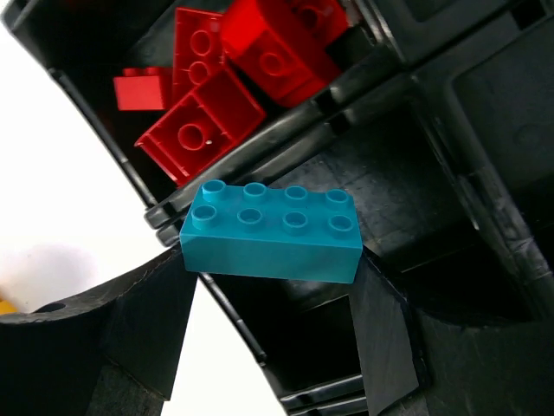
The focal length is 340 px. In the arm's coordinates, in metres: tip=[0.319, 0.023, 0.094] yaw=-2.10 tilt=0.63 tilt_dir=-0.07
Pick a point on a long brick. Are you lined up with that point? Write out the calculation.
Long brick: pixel (270, 226)
Spot straight below the gripper: (271, 248)
Error right in the image ≈ 0.007 m
Error up in the image ≈ 0.018 m
Image right, in the arm's axes = (cos(yaw), sin(yaw)) = (cos(-2.10), sin(-2.10)) = (-0.505, -0.863)
Image up, in the arm's axes = (-sin(yaw), cos(yaw)) = (0.863, -0.505)
Move = error right · image right + error up · image up = 0.007 · (-0.505, -0.863) + 0.018 · (0.863, -0.505) = (0.012, -0.015) m
Target = tip + move = (0.319, 0.023) + (0.012, -0.015) = (0.331, 0.008) m
Distance to move = √(0.012² + (-0.015)²) = 0.019 m
Lined up (within 0.02 m)? 0.019 < 0.02, so yes
